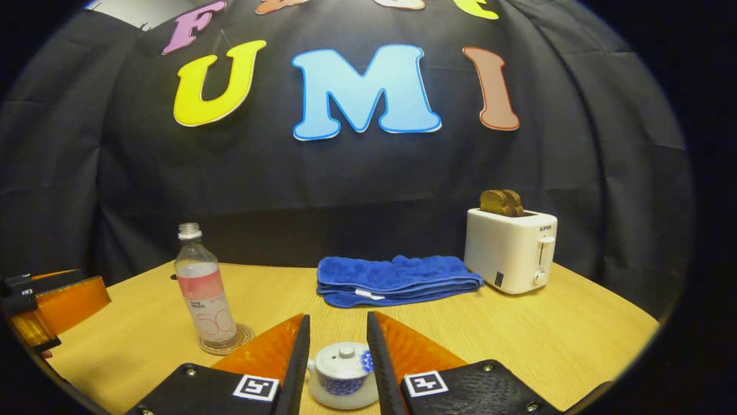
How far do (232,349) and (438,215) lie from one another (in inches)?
21.93

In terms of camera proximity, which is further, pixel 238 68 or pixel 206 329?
pixel 238 68

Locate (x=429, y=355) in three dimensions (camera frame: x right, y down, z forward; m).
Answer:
(0.030, 0.074, 0.087)

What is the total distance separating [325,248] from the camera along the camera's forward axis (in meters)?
0.61

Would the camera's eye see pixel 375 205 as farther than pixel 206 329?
Yes

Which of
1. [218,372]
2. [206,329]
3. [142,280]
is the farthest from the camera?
[142,280]

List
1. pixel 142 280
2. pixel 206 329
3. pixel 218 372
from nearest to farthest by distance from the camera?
pixel 218 372 → pixel 206 329 → pixel 142 280

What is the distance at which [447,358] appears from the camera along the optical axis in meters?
0.08

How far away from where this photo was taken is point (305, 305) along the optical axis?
398mm

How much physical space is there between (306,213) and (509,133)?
649 millimetres

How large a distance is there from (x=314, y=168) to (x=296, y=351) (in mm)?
539

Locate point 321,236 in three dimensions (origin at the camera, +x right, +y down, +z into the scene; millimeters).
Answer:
(-121, 86, 605)

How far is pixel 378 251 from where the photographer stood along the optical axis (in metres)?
0.61

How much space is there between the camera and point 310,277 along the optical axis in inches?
21.76

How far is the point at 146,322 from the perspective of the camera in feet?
0.76

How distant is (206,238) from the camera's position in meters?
0.59

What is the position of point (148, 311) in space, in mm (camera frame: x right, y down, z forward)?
(-410, 227, 270)

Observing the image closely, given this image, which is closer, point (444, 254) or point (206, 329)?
point (206, 329)

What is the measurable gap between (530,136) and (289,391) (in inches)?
33.30

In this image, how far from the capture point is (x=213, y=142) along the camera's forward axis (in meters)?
0.55

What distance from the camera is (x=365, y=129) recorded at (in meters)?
0.58

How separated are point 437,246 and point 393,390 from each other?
58.4cm

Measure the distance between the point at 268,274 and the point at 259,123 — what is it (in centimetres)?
46.1
